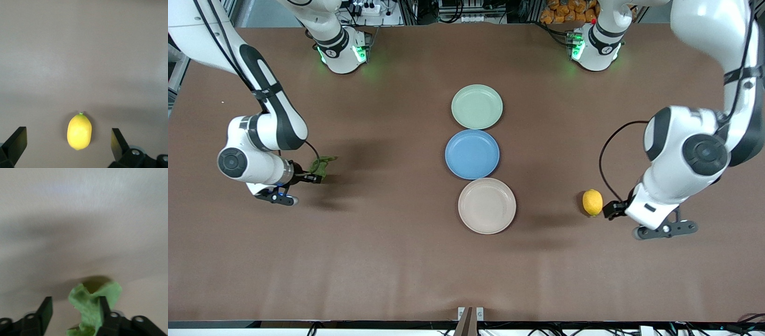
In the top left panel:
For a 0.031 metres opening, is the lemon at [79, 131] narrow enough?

no

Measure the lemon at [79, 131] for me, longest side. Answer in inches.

3.6 inches

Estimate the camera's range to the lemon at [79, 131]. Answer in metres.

0.348 metres

